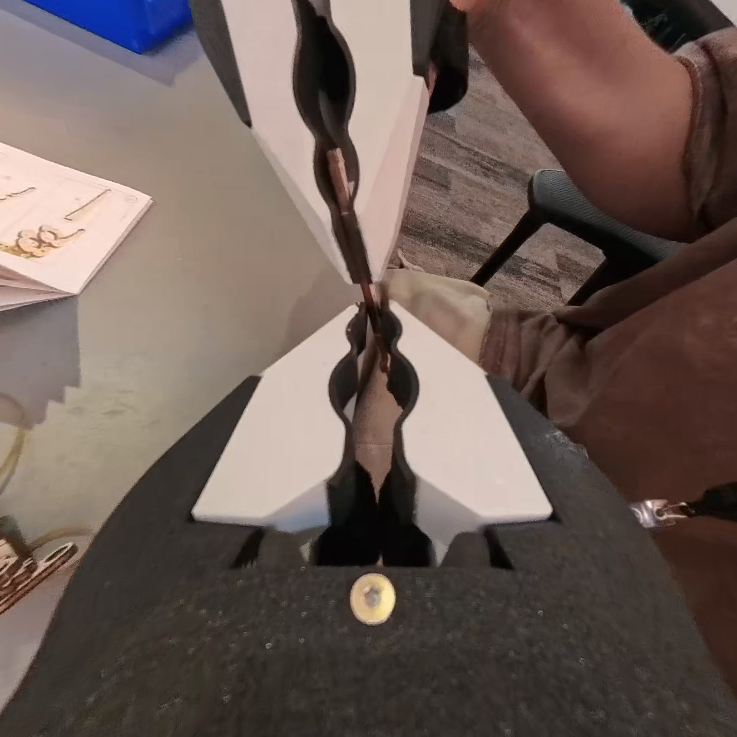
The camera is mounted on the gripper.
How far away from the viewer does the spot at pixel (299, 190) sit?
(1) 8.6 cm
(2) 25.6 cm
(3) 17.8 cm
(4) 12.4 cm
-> 4
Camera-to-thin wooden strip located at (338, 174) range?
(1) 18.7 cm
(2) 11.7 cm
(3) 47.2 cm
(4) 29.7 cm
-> 2
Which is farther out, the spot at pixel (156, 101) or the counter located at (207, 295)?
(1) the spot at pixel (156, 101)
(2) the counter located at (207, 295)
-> 1
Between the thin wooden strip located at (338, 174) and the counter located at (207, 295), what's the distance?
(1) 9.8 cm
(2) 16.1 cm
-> 2
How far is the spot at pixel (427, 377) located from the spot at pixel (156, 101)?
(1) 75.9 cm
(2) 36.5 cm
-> 2
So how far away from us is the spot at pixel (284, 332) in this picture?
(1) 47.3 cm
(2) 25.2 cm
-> 2
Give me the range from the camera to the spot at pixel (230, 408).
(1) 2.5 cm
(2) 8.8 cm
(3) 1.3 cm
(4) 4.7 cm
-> 2
